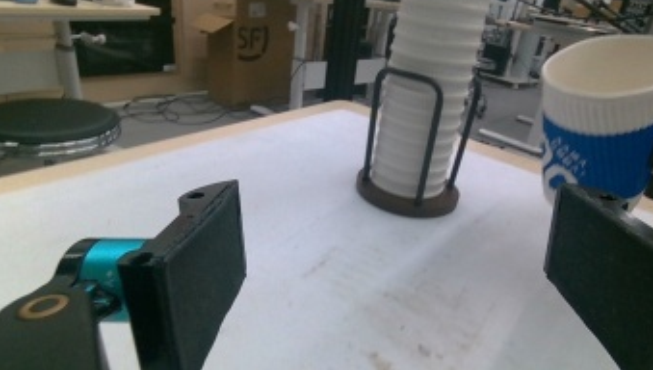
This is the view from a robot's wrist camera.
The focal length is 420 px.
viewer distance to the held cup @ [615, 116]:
20.8 cm.
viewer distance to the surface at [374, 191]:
40.8 cm.
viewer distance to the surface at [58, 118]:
110.4 cm.
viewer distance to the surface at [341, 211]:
39.0 cm.
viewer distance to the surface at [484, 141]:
271.3 cm.
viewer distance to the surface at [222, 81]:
267.2 cm.
